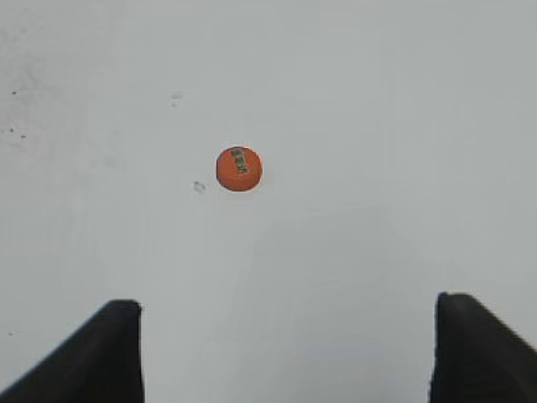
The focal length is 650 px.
[request] In the left-right direction, how far is the orange cap at [238, 164] from the fingers? Reply in plain English.
[reply] Something like 0.029 metres left.
[request] Along the gripper's forward direction, how far do the fingertips have left to the orange cap at [238, 164]? Reply in plain English.
[reply] Roughly 0.290 metres ahead of the tips.
